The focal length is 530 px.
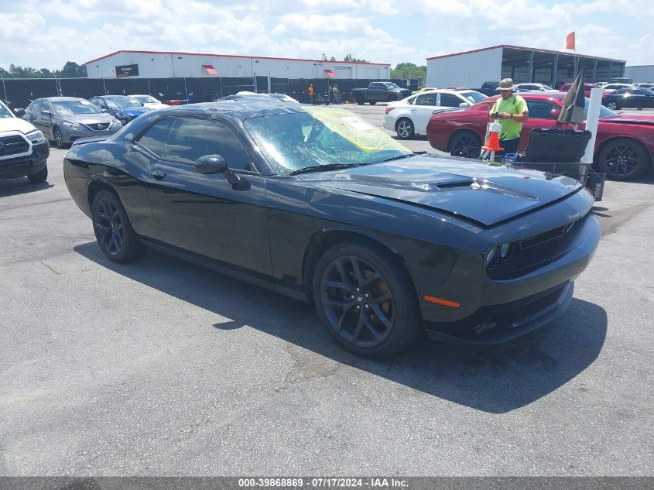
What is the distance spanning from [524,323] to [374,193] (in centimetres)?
114

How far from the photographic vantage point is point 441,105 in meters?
15.8

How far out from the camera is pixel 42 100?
53.1 feet

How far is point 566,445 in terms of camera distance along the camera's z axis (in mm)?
2463

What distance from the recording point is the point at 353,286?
3250 mm

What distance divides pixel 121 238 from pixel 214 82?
35609mm

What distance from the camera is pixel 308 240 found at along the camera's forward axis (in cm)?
341

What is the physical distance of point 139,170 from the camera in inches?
183

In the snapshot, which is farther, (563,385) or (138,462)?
(563,385)

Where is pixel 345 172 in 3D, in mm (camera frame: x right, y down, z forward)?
(130, -508, 3709)

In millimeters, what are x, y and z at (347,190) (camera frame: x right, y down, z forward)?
(130, -341, 3297)

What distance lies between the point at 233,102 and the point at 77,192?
221 cm

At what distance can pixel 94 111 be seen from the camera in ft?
52.2

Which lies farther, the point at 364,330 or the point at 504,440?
the point at 364,330

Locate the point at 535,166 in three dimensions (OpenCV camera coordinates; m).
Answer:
(2.55, -0.96, 6.48)

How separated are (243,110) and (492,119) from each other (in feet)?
15.2

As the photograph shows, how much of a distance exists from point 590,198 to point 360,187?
5.46 feet

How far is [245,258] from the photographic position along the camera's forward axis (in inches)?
153

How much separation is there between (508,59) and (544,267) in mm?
51152

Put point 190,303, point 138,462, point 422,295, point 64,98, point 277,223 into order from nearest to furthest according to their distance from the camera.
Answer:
point 138,462 → point 422,295 → point 277,223 → point 190,303 → point 64,98

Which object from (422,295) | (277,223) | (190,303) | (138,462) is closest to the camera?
(138,462)

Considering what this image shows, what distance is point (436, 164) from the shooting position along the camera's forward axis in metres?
3.99
